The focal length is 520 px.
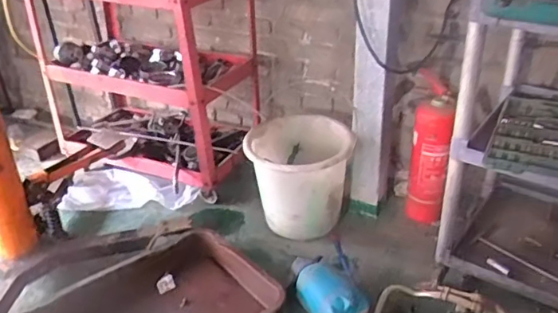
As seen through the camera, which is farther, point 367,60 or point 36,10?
point 36,10

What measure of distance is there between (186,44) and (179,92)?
0.195m

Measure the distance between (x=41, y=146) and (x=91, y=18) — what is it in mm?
533

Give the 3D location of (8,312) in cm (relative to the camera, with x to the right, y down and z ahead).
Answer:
(-65.2, 37.7, 127.6)

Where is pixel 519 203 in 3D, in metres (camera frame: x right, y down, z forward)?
(0.723, 0.141, 1.526)

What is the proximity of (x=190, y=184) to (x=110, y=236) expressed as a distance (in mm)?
322

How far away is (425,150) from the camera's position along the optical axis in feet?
5.099

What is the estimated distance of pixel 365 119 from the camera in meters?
1.616

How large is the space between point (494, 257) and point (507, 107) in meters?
0.398

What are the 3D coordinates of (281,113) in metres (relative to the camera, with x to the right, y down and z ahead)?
(0.011, -0.157, 1.904)

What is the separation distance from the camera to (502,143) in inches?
46.00

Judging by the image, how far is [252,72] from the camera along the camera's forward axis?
178.2cm

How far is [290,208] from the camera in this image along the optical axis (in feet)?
5.184

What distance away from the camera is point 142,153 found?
188.3 centimetres

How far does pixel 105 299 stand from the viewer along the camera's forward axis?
53.73 inches

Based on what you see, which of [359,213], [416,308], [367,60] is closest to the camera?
[416,308]

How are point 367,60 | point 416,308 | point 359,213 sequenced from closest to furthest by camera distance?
point 416,308
point 367,60
point 359,213

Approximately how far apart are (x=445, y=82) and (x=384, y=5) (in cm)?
36.1

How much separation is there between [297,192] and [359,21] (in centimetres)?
51.3

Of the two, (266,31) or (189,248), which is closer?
(189,248)

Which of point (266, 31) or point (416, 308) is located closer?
point (416, 308)

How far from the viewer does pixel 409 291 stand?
52.18 inches

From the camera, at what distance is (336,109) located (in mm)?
1907
